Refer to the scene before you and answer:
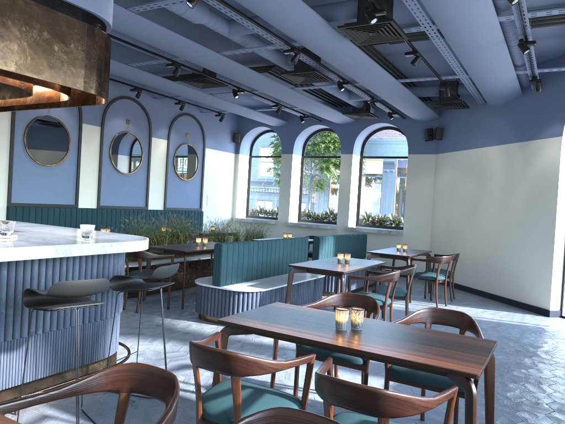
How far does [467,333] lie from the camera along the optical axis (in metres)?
5.97

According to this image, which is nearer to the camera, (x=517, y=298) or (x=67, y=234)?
(x=67, y=234)

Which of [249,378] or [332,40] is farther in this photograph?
[332,40]

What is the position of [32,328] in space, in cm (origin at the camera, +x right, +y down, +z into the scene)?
(-168, 78, 330)

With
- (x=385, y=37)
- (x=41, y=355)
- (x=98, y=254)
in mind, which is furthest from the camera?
(x=385, y=37)

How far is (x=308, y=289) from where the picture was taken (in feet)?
22.0

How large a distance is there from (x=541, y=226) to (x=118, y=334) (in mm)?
6393

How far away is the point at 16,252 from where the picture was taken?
2931mm

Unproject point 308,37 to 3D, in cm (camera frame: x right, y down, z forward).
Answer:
(30, -201, 563)

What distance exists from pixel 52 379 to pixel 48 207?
555 cm

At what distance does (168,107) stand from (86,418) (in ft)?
27.8

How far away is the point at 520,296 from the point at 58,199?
311 inches

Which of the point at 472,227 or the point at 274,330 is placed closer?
the point at 274,330

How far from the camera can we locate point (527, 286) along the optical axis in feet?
25.3

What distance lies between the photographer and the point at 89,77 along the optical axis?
367 cm

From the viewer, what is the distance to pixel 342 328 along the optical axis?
278cm

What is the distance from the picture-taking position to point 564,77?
23.7 feet

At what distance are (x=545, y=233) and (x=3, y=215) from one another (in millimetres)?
8392

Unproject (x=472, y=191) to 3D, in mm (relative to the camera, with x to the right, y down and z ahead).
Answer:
(3553, -378, 9173)

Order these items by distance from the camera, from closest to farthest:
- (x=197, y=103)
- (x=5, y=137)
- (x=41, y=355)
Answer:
(x=41, y=355)
(x=5, y=137)
(x=197, y=103)

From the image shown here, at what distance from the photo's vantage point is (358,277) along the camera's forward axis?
208 inches

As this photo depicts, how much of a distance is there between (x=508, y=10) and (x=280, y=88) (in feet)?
13.5

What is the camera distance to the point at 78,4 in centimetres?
354
